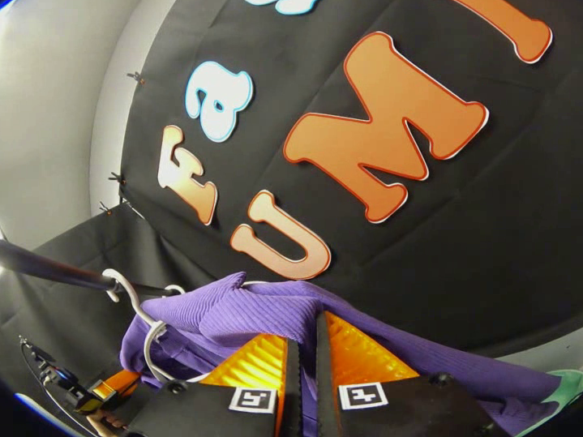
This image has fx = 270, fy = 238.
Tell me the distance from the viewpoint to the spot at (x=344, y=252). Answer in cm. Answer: 67.7 cm.
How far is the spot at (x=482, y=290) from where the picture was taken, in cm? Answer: 58.6 cm.
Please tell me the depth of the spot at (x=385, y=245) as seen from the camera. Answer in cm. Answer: 62.0 cm.
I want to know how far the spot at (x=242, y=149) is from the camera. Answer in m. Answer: 0.636 m.
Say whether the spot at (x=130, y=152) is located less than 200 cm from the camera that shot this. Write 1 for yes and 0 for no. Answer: 1
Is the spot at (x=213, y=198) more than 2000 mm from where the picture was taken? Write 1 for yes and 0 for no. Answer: 0
